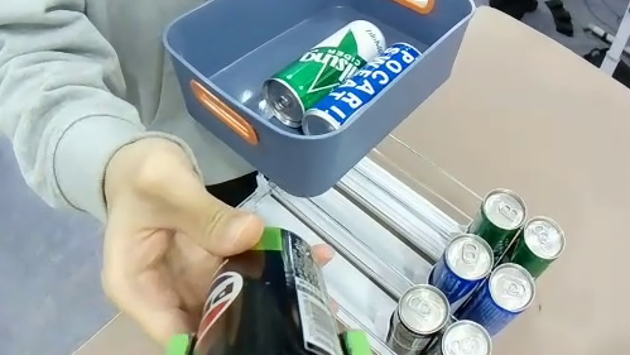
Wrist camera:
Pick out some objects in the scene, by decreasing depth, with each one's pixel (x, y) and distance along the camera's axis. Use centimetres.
green soda can: [501, 215], 44.8 cm
blue soda can: [466, 262], 42.6 cm
green soda can: [540, 241], 42.5 cm
blue soda can: [509, 289], 40.5 cm
green soda can: [335, 60], 39.7 cm
blue soda can: [342, 102], 36.4 cm

